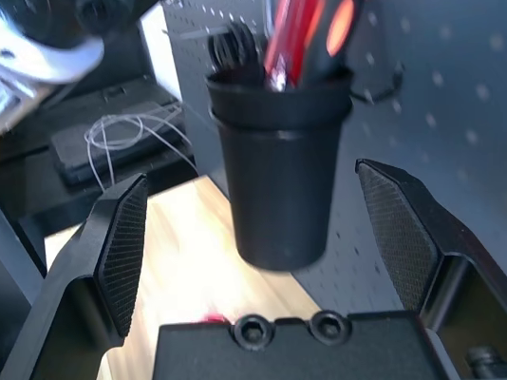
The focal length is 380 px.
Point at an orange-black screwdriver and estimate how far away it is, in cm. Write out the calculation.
Pixel: (340, 5)
Endpoints: (311, 24), (351, 37)
Apparent size = √((351 - 311)² + (37 - 24)²) = 42 px
Real size ≈ 2.2 cm
Depth = focal length × real size / apparent size = 380 × 2.2 / 42 = 19.9 cm
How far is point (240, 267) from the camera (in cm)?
48.7
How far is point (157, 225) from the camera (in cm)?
56.6
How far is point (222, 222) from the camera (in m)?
0.562
